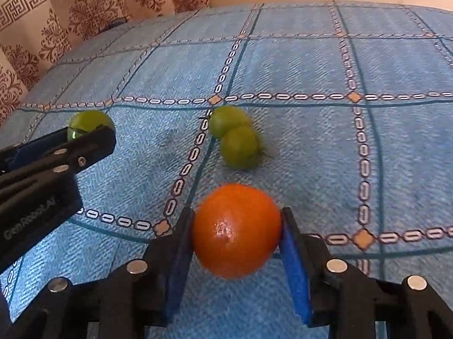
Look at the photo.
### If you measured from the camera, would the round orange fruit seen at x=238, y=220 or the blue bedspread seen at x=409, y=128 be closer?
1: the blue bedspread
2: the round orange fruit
2

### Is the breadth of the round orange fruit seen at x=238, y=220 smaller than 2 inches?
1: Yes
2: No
1

